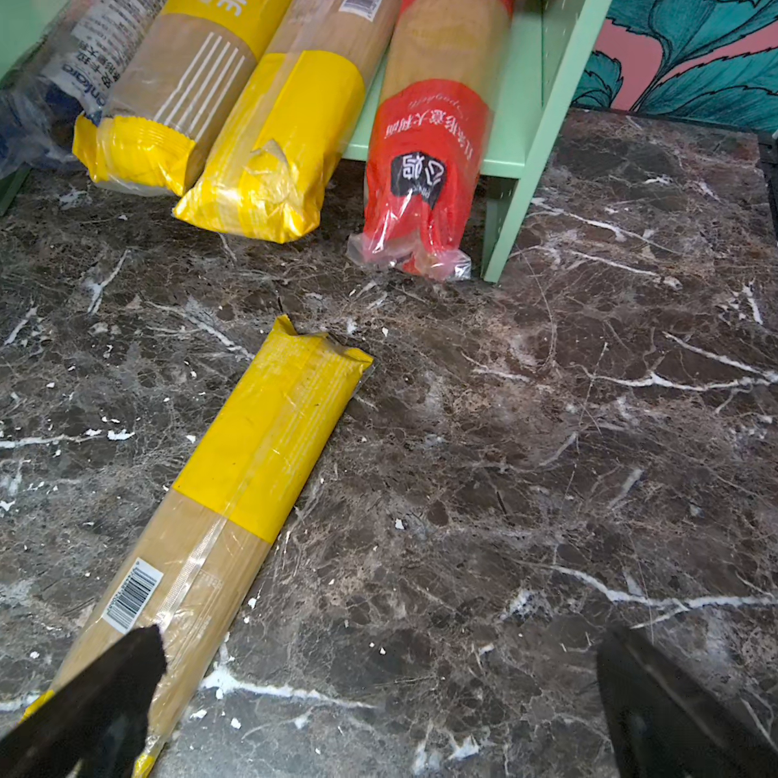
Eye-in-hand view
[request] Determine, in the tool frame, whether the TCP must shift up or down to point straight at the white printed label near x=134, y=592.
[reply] down
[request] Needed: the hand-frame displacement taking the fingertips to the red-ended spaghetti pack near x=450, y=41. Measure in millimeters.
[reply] right: 51, then up: 156, then forward: 288
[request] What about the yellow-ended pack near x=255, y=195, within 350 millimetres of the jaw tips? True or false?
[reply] true
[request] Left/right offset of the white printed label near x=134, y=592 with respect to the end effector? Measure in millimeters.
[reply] left: 155
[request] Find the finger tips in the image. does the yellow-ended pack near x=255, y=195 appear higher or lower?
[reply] higher
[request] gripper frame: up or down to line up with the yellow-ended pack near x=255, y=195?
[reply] up
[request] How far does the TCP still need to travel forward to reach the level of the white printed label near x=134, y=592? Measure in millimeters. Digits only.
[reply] 141
